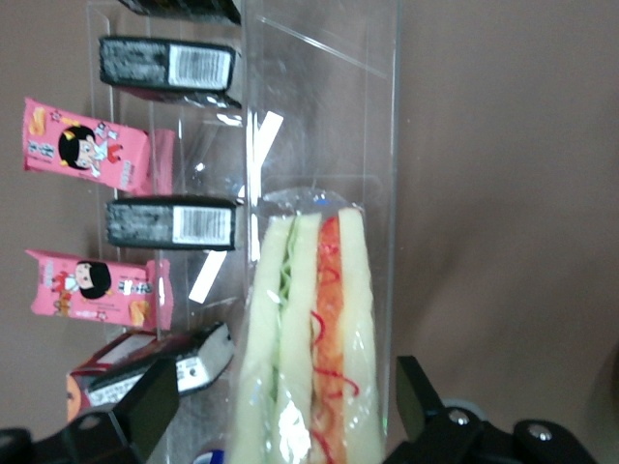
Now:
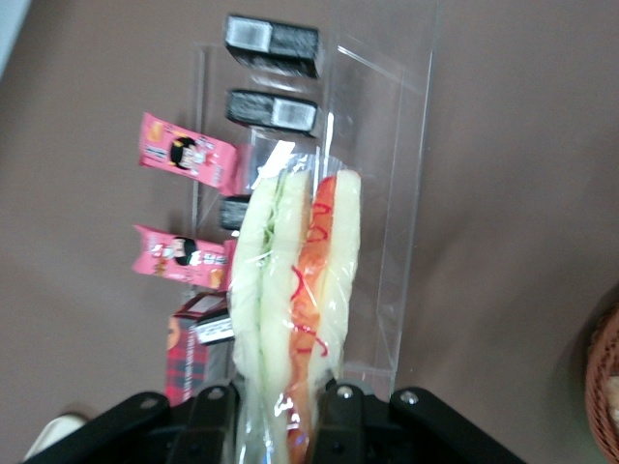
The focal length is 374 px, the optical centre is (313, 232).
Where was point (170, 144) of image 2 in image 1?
[59, 137]
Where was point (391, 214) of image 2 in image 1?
[367, 209]
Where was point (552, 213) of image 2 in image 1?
[573, 192]
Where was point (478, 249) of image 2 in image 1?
[482, 246]
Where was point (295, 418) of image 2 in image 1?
out of view
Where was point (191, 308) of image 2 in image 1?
[103, 358]
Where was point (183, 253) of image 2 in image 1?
[90, 283]
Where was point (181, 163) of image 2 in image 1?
[78, 162]
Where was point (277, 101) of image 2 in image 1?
[173, 48]
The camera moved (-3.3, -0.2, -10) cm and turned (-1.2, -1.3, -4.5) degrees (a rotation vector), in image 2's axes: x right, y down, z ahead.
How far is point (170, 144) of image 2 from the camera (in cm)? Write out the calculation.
Same point in image 1: (59, 137)
Lens distortion: small
Corrected for the turn = (59, 137) rotated by (1.2, 1.3, 4.5) degrees = (78, 111)
Shift in x = 78 − 170 = -92 px
Pixels from centre = 78 − 313 = -235 px
Depth = (focal length × move right − pixels from centre × move ahead) ÷ shift = (374 × (-3.3) − (-235) × (-10)) ÷ (-92) = (-1234.2 − 2350) ÷ (-92) = -3584.2 ÷ (-92) = 39.0 cm
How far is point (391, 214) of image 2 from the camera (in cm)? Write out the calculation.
Same point in image 1: (367, 209)
Lens distortion: small
Corrected for the turn = (367, 209) rotated by (1.2, 1.3, 4.5) degrees = (378, 206)
Shift in x = 378 − 391 = -13 px
Pixels from centre = 378 − 313 = 65 px
Depth = (focal length × move right − pixels from centre × move ahead) ÷ shift = (374 × (-3.3) − 65 × (-10)) ÷ (-13) = (-1234.2 − (-650)) ÷ (-13) = -584.2 ÷ (-13) = 44.9 cm
